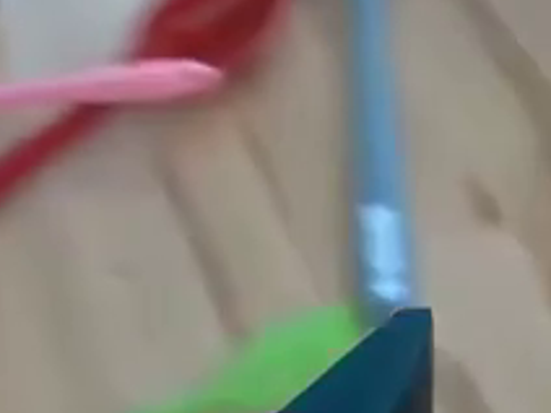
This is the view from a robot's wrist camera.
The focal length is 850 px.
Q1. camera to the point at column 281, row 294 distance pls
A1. It's roughly 15.0 inches from the lens.

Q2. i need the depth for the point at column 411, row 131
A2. Approximately 15.2 inches.

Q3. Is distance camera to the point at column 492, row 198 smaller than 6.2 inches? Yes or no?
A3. No.

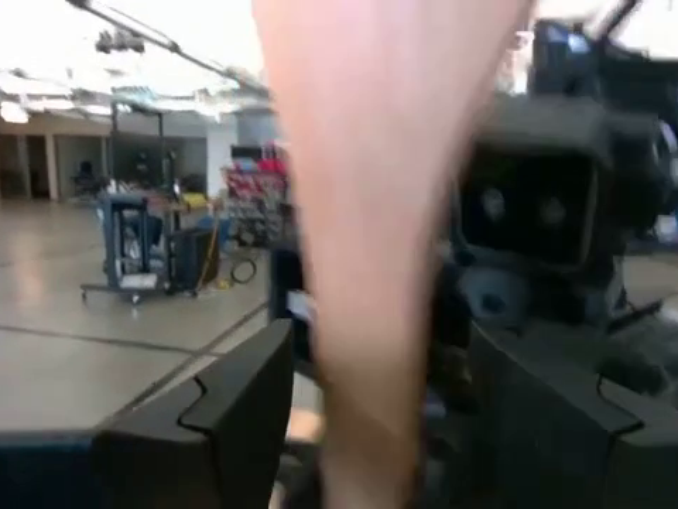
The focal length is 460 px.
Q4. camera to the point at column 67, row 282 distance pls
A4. It's roughly 175.2 inches from the lens.

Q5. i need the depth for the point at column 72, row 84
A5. Approximately 212.1 inches.

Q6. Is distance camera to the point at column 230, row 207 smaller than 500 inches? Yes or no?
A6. Yes.

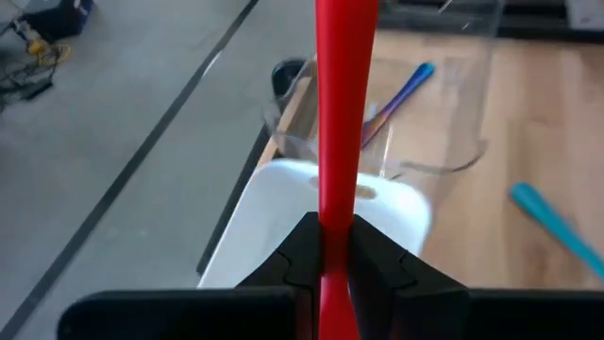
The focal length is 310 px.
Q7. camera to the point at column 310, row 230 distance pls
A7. It's roughly 3.5 inches from the lens.

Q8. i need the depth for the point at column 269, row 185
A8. Approximately 10.1 inches.

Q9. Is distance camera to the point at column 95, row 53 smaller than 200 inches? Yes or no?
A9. Yes.

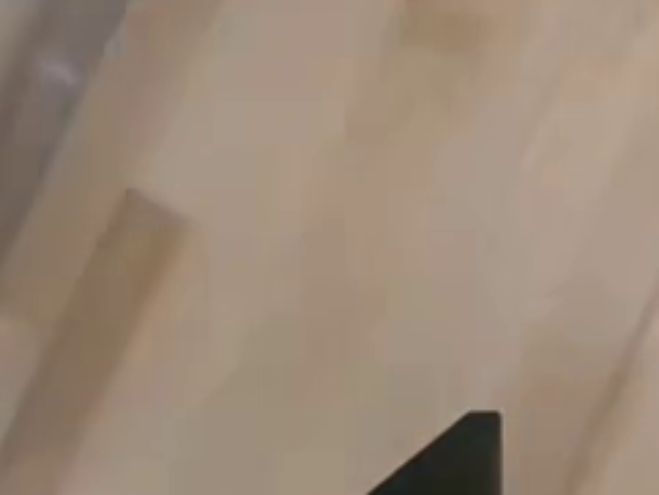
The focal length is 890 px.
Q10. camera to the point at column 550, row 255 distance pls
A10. It's roughly 10.6 inches from the lens.

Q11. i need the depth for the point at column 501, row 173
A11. Approximately 10.8 inches.

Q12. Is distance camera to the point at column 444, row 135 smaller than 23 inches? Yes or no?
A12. Yes.

